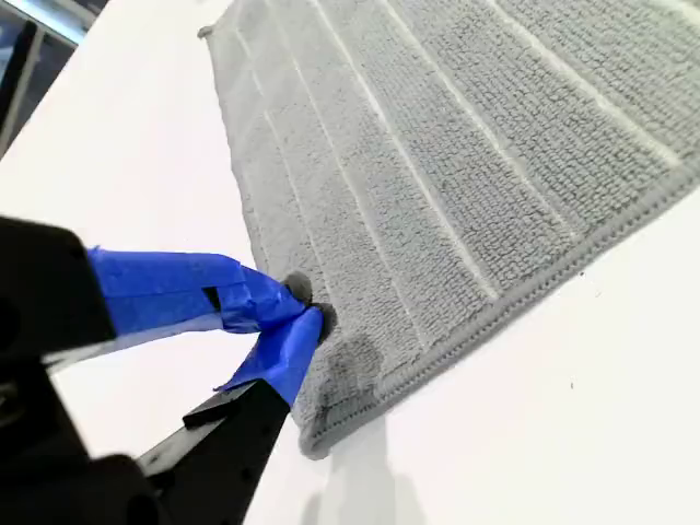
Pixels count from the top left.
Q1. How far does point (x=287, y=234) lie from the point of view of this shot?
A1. 198 mm.

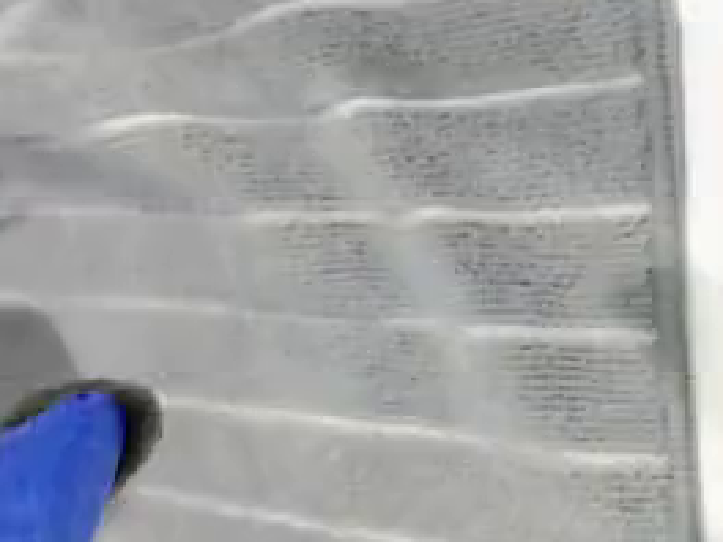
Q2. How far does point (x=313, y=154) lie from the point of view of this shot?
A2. 282 mm.

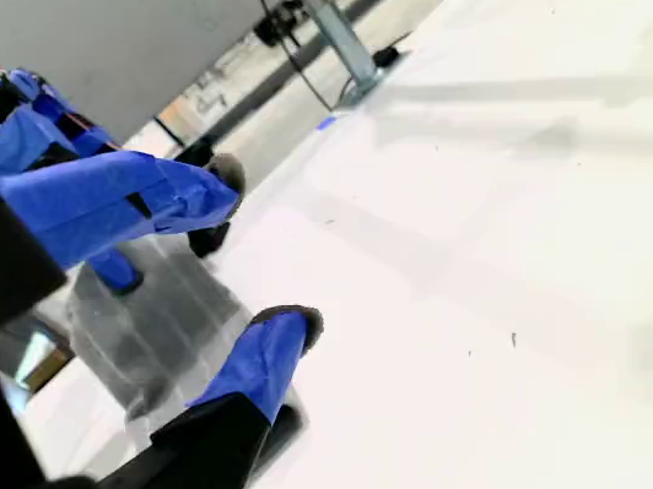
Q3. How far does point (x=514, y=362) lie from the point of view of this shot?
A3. 234 mm.

